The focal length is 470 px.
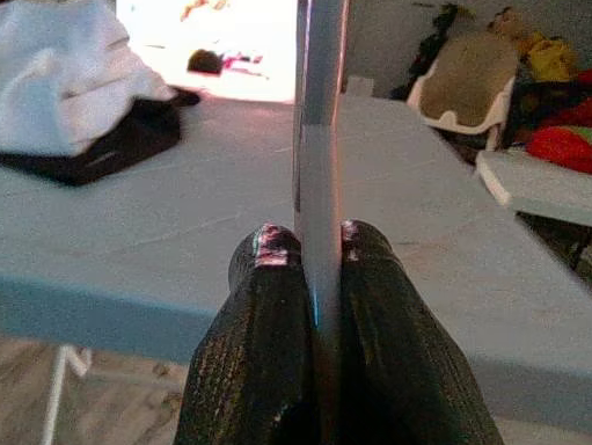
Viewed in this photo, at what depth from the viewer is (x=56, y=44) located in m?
0.40

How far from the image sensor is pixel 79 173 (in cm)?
34.4

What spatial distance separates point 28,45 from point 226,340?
42.4 cm

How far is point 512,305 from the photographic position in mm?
297

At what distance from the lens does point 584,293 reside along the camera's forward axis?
33.0 centimetres

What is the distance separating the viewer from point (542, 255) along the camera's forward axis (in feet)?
1.24

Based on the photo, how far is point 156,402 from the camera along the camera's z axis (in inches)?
41.44

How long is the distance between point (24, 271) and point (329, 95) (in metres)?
0.23

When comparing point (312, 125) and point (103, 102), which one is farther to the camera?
point (103, 102)

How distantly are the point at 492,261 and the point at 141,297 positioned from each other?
251 mm

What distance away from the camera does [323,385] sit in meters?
0.07

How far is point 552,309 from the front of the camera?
0.30m

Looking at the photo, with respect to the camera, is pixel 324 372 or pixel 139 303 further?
pixel 139 303

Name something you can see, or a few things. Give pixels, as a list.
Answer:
- pale hanger (319, 112)

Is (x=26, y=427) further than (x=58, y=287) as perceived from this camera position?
Yes

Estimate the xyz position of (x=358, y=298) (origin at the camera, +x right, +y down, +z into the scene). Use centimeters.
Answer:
(0.9, 1.1, 7.1)

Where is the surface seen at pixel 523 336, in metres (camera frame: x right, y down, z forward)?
(0.126, 0.063, 0.268)

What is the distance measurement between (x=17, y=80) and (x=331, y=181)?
0.36m
